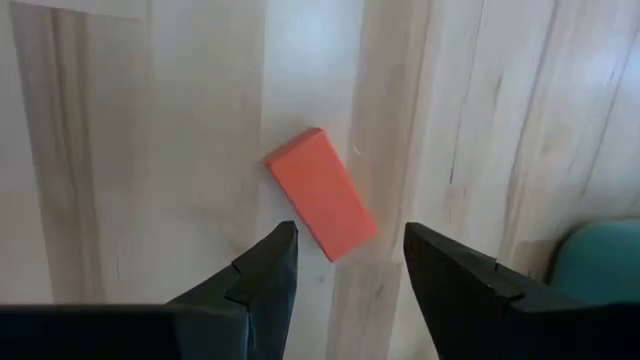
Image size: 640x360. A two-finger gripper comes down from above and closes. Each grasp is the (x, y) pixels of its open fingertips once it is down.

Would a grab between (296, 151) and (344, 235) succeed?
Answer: No

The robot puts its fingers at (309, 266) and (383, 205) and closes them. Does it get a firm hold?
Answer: Yes

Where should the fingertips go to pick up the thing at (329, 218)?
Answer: [[276, 225], [365, 168]]

